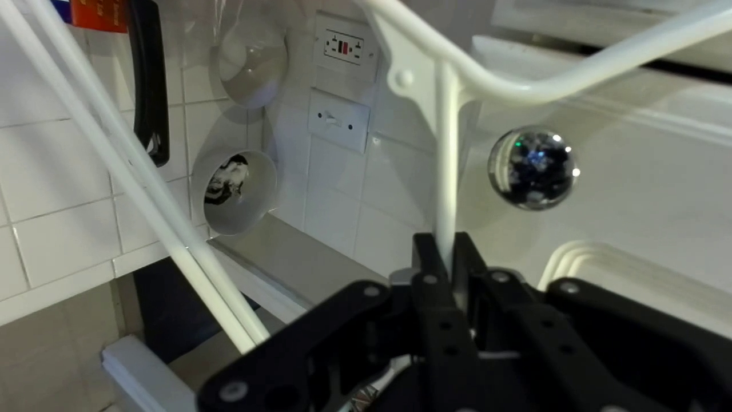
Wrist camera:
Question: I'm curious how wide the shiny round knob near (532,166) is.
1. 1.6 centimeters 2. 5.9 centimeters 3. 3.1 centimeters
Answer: 3

